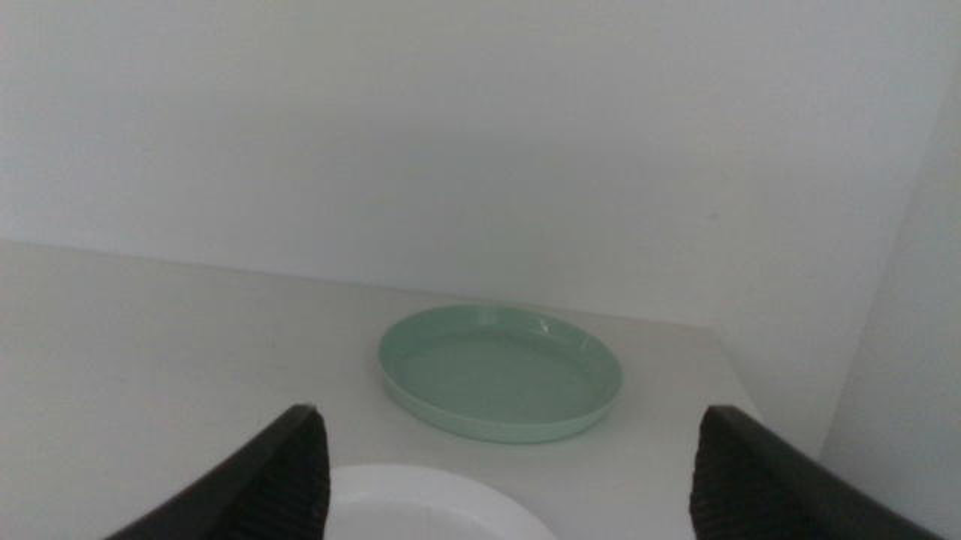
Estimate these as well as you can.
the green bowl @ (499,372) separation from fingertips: 0.428 m
